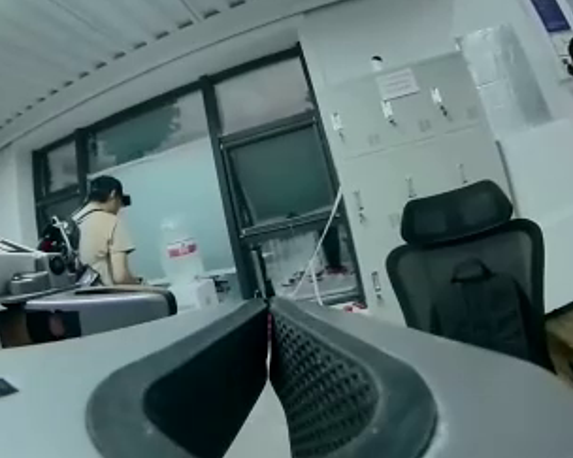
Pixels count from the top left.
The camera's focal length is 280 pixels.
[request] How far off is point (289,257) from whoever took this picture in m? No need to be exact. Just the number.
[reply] 2.5
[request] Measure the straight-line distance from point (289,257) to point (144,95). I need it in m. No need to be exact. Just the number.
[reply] 2.1
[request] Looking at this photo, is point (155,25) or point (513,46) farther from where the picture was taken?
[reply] point (155,25)
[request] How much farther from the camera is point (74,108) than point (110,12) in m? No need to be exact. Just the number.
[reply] 0.8
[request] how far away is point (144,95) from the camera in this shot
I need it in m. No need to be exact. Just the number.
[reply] 2.4
